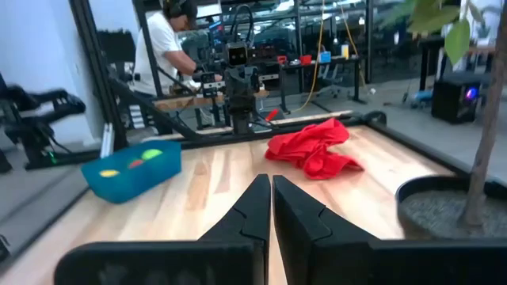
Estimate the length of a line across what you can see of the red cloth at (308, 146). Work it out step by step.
True size ~ 10.9 cm
Edge pixels: (303, 128), (318, 178)
Size in pixels = sqrt((318 - 303)**2 + (178 - 128)**2) = 52 px
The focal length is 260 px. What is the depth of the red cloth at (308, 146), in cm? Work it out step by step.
Distance = focal length * true size / size in pixels = 260 * 10.9 / 52 = 54.5 cm
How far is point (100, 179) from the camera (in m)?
0.481
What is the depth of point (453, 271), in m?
0.037
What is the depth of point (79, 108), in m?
0.912
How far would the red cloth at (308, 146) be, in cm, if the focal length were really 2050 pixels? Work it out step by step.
Distance = focal length * true size / size in pixels = 2050 * 10.9 / 52 = 429.7 cm
